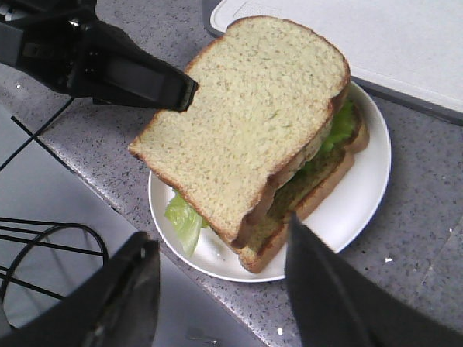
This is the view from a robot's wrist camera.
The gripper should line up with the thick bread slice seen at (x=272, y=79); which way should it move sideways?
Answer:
Right
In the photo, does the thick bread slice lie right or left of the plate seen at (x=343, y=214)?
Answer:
Left
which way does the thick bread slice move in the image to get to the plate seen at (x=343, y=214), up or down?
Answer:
Down
